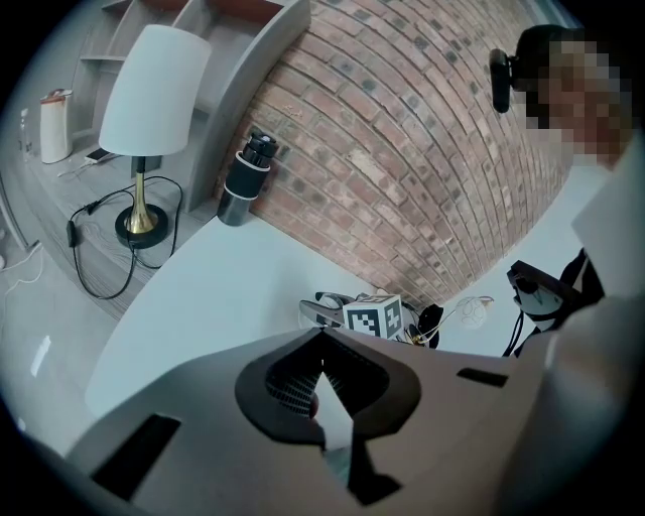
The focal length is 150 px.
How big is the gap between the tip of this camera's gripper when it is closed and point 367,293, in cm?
57.7

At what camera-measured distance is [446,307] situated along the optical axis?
81.5cm

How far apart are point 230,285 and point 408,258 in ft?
2.18

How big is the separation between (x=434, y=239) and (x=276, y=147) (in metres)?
0.66

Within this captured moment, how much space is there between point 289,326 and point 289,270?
167mm

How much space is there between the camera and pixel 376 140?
352mm

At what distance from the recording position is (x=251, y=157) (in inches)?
11.30

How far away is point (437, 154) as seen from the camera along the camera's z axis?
353 millimetres

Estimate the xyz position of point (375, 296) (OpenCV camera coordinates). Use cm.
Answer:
(9.9, 7.7, 26.4)

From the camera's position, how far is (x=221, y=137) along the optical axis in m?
0.28

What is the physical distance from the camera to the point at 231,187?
319 millimetres

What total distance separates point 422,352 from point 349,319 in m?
0.18

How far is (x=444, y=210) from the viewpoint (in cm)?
46.7

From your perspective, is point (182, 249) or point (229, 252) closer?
point (182, 249)

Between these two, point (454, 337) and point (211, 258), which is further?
point (454, 337)

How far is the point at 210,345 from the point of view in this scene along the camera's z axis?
0.664ft

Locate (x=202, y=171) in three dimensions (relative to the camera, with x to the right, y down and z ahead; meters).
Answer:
(-0.305, -0.213, 0.303)

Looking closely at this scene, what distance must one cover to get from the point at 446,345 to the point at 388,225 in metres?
0.83

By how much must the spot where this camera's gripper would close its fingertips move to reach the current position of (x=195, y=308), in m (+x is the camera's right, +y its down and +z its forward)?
(-0.237, 0.045, 0.111)

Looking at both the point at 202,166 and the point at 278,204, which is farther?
the point at 278,204

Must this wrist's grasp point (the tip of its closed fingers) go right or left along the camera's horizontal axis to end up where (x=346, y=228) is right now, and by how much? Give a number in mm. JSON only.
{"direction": "right", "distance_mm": 81}

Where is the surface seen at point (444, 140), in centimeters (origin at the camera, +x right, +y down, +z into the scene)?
(37.9, -35.1, 32.3)

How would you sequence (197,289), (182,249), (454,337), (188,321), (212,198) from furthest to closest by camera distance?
(454,337)
(212,198)
(182,249)
(197,289)
(188,321)

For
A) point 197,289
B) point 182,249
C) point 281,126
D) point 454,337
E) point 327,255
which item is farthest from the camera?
point 454,337

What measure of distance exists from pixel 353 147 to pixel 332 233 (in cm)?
28.7

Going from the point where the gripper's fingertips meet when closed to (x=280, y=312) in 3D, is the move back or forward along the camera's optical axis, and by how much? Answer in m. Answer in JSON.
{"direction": "forward", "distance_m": 0.224}

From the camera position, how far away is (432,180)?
0.41 meters
